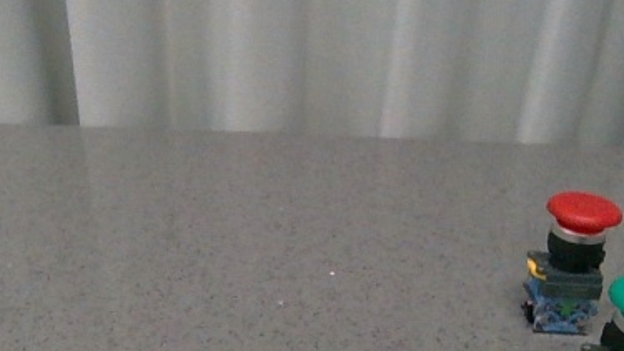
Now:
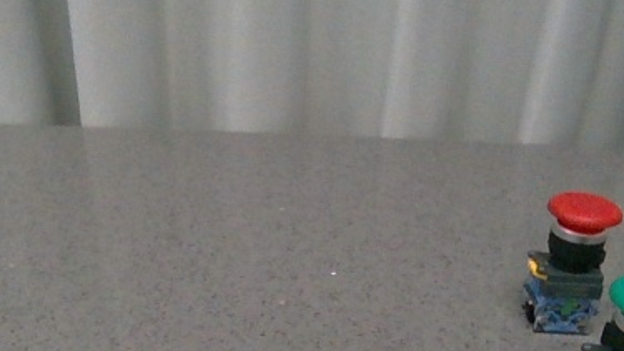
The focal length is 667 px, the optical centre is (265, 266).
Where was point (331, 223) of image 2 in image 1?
[330, 223]
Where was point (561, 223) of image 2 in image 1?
[560, 223]
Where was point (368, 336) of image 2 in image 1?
[367, 337]
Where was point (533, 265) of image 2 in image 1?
[532, 265]
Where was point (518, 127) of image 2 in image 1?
[517, 126]
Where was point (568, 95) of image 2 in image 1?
[567, 95]
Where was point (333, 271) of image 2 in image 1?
[332, 271]
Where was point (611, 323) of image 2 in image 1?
[610, 323]
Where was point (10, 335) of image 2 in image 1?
[8, 335]
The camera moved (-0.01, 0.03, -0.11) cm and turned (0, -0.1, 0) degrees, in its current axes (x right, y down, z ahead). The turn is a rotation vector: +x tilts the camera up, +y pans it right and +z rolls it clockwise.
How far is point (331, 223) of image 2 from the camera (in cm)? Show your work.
Same point in image 1: (330, 223)
Lens distortion: small
With the camera's turn undone = (330, 223) rotated by (0, 0.1, 0) degrees = (331, 223)
Disparity in x = 331 - 331 = 0 px, too small to triangulate
Depth ≈ 50.9 cm
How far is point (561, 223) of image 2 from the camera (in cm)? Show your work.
Same point in image 1: (560, 223)
Lens distortion: small
With the camera's turn undone = (560, 223) rotated by (0, 0.1, 0) degrees = (561, 223)
Disparity in x = 561 - 561 = 0 px, too small to triangulate
Depth ≈ 35.6 cm
